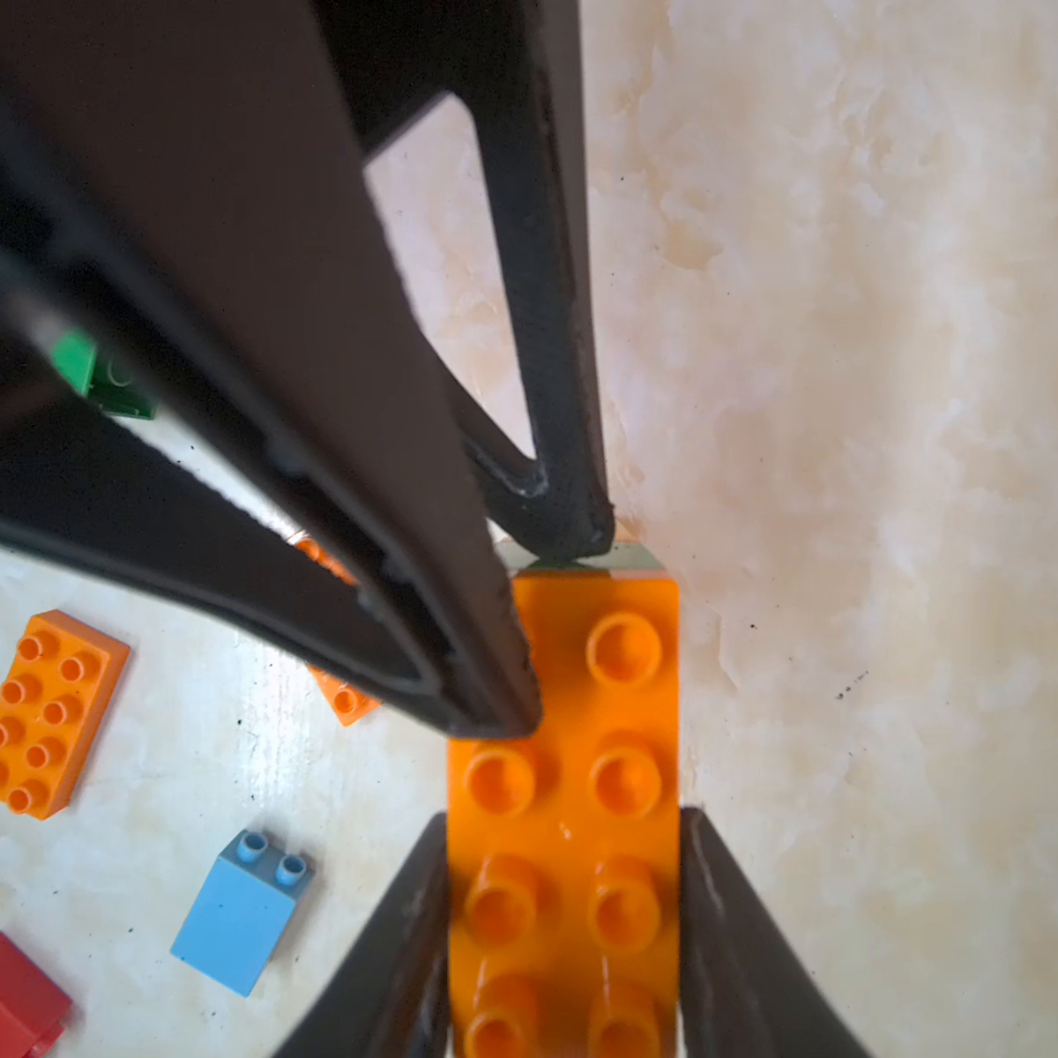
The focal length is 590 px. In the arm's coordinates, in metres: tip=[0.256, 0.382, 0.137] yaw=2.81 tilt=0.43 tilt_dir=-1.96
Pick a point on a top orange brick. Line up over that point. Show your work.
Top orange brick: at (60, 681)
Spot straight below the gripper: (564, 848)
Gap right in the picture ≈ -0.179 m
Gap up in the picture ≈ -0.010 m (as if seen from straight overhead; perspective puts the point's pixel above the landing spot)
Picture right, in the arm's axes = (cos(yaw), sin(yaw)) = (cos(2.81), sin(2.81)) = (-0.946, 0.326)
Picture up, in the arm's axes = (-sin(yaw), cos(yaw)) = (-0.326, -0.946)
Move = gap right × picture right + gap up × picture up = -0.179 × (-0.946, 0.326) + (-0.010) × (-0.326, -0.946) = (0.173, -0.049) m
New position = tip + move = (0.256, 0.382) + (0.173, -0.049) = (0.429, 0.333) m
Distance to move = √(0.173² + (-0.049)²) = 0.180 m
Lined up before moving (within 0.02 m)? 0.180 ≥ 0.02, so no
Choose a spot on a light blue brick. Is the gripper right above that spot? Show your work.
Light blue brick: at (254, 887)
Spot straight below the gripper: (564, 848)
Gap right in the picture ≈ -0.106 m
Gap up in the picture ≈ -0.076 m
Picture right, in the arm's axes = (cos(yaw), sin(yaw)) = (cos(2.81), sin(2.81)) = (-0.946, 0.326)
Picture up, in the arm's axes = (-sin(yaw), cos(yaw)) = (-0.326, -0.946)
Move = gap right × picture right + gap up × picture up = -0.106 × (-0.946, 0.326) + (-0.076) × (-0.326, -0.946) = (0.125, 0.037) m
New position = tip + move = (0.256, 0.382) + (0.125, 0.037) = (0.381, 0.419) m
Distance to move = √(0.125² + 0.037²) = 0.130 m
Lined up (within 0.02 m)? 0.130 ≥ 0.02, so no
